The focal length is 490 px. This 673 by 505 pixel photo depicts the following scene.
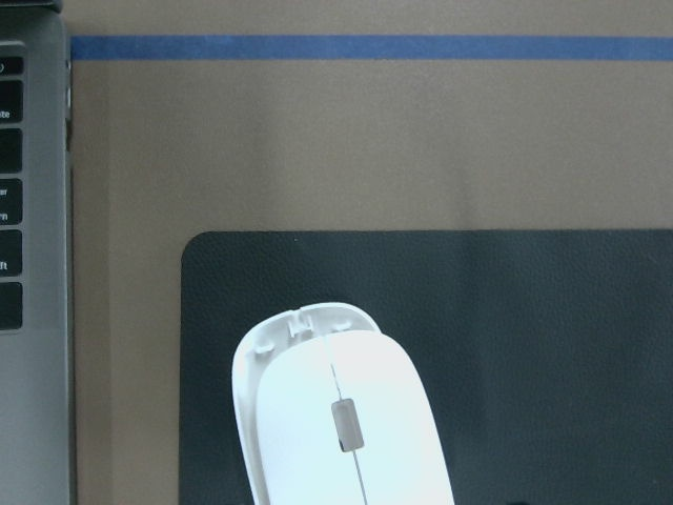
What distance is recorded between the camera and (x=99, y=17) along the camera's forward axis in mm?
190

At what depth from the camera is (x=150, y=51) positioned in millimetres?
190

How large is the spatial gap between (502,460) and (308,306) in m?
0.092

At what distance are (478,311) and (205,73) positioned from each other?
0.140 meters

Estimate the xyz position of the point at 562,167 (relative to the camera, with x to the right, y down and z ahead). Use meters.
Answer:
(0.089, -0.034, 0.192)

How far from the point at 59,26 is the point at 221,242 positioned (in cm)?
10.1

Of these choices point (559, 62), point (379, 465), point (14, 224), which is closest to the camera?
point (379, 465)

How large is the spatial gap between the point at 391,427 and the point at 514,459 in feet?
0.211

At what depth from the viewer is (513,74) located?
0.638 feet

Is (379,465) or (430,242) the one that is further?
(430,242)

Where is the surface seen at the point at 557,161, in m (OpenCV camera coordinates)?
(0.087, -0.037, 0.192)

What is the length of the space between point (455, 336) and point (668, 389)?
0.084 m

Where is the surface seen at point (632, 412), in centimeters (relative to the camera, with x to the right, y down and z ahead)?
(11.2, 6.0, 18.4)

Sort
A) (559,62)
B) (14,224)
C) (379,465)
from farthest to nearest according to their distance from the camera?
1. (559,62)
2. (14,224)
3. (379,465)

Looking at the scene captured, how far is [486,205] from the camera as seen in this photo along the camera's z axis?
0.190 metres

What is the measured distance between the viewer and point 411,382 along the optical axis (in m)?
0.156

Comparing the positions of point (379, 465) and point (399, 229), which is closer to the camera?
point (379, 465)

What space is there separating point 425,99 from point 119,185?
4.83 inches

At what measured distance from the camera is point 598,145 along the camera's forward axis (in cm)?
19.3

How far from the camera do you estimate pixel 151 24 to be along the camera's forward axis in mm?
191

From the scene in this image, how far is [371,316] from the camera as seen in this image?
18.4 centimetres

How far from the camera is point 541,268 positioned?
0.188 m
